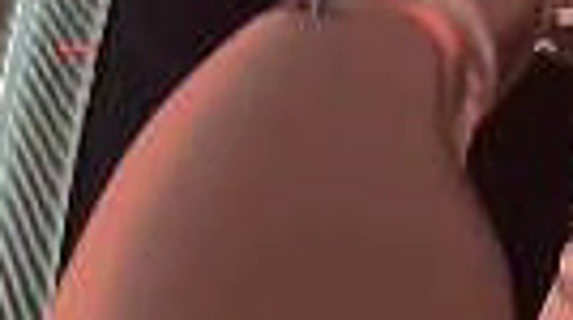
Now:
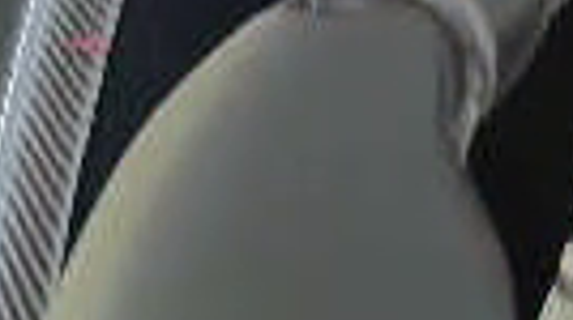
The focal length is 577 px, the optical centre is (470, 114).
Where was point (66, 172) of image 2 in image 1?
[58, 181]
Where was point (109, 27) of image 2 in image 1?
[95, 38]
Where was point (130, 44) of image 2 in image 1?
[117, 49]
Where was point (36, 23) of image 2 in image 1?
[23, 33]
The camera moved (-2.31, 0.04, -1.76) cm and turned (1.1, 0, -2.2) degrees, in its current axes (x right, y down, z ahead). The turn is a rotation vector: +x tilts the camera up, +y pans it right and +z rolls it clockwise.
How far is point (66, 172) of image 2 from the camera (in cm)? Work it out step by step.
Same point in image 1: (58, 181)
Lens distortion: too large to triangulate
Estimated depth: about 137.7 cm
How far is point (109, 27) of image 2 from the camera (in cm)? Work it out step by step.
Same point in image 1: (95, 38)
Lens distortion: too large to triangulate
Estimated depth: about 145.5 cm
